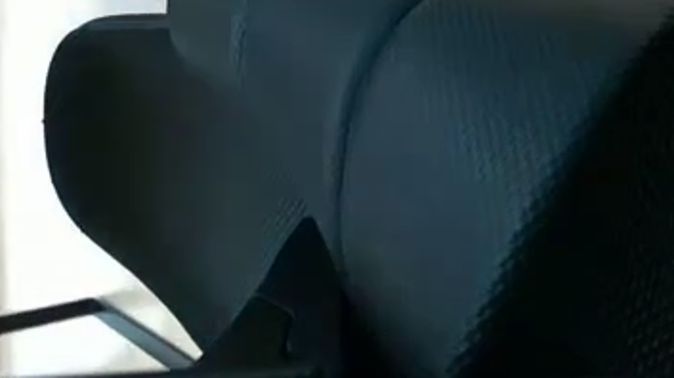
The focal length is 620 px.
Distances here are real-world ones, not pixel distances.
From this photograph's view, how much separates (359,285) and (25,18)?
0.449m

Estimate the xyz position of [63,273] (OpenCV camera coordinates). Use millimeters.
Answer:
(-185, 57, 412)

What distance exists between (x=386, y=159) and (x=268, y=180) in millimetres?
34

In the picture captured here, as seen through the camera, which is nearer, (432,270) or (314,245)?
(432,270)

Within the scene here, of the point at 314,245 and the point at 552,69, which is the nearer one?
the point at 552,69

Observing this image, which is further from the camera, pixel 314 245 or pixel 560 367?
pixel 314 245

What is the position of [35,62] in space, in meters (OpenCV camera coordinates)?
(-0.218, -0.091, 0.427)

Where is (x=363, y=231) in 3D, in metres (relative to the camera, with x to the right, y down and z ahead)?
(0.003, 0.005, 0.077)

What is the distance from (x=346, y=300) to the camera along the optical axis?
0.076 metres

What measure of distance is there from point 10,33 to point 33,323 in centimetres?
24.1

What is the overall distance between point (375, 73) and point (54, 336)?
0.427 metres

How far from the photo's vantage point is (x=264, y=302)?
0.074 m

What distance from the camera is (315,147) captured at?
8.5 centimetres

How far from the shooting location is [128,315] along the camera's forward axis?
34.6 cm

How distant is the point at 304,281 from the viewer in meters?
0.081

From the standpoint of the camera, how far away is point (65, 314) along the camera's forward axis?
368 millimetres

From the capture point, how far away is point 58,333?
16.88 inches

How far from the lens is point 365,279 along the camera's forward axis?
7.7cm

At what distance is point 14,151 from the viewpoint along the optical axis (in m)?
0.471

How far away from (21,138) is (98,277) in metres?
0.160
